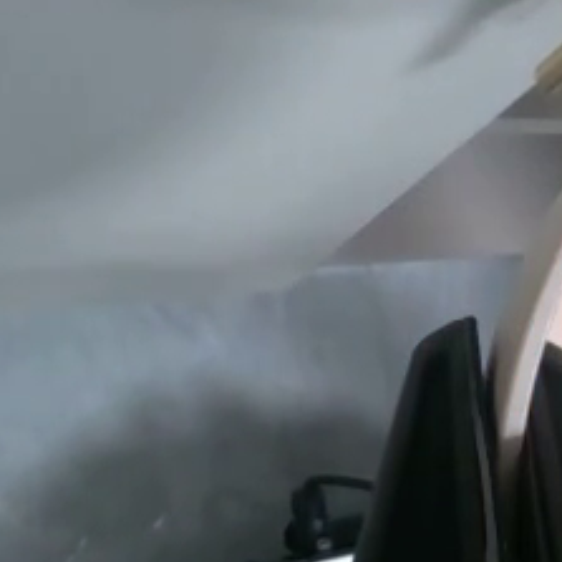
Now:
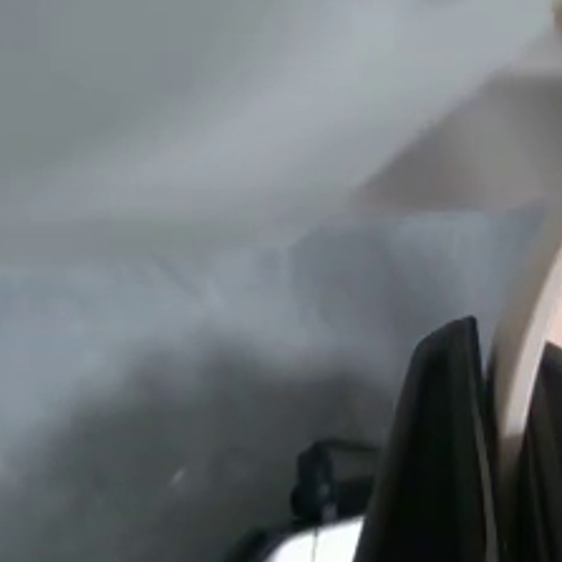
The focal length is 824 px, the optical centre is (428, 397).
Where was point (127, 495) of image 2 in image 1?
[122, 534]
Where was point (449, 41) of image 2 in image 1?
[441, 97]
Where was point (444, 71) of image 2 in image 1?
[436, 124]
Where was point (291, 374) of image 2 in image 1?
[284, 415]
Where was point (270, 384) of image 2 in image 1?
[264, 425]
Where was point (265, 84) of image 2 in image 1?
[272, 135]
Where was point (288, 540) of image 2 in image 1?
out of view
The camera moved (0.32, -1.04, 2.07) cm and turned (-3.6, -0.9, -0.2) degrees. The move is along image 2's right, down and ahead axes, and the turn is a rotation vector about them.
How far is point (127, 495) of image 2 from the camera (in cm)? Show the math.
Match in image 1: (122, 534)
Lens distortion: small
Corrected for the turn = (122, 534) rotated by (3.6, 0.9, 0.2) degrees = (139, 480)
Shift in y = 480 - 495 = -15 px
Pixels from centre = 480 - 397 = 83 px
Depth = (focal length · move down - pixels from centre · move ahead) / shift = (824 · (-1.04) - 83 · 2.07) / (-15) = (-856.96 - 171.81) / (-15) = -1028.77 / (-15) = 68.6 cm
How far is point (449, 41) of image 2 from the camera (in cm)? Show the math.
Match in image 1: (441, 97)
Lens distortion: small
Corrected for the turn = (441, 97) rotated by (3.6, 0.9, 0.2) degrees = (456, 37)
Shift in x = 456 - 449 = 7 px, too small to triangulate
Estimated depth ≈ 31.3 cm
